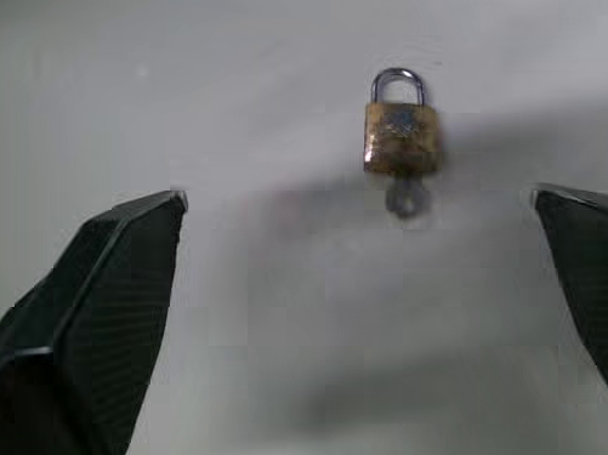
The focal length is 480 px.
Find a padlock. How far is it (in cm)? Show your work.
Pixel: (402, 146)
Opposite edges: (365, 122), (437, 122)
Apparent size = 437 − 365 = 72 px
Physical size ≈ 2.4 cm
Distance from the camera = focal length × physical size / apparent size = 480 × 2.4 / 72 = 16.0 cm
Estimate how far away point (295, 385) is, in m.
0.12
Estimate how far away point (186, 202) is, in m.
0.15
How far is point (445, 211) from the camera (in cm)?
14.9
